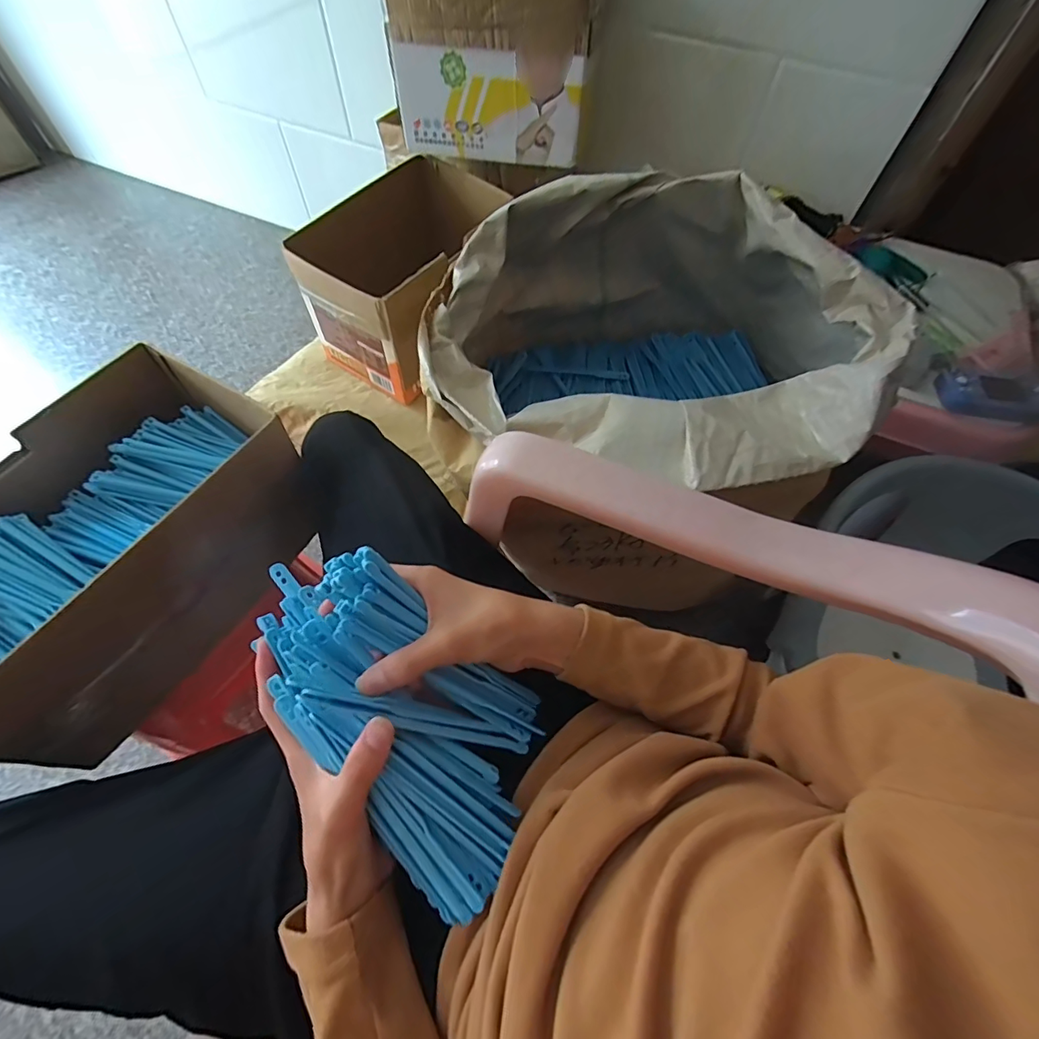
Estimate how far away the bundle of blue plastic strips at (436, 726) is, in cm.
28.8
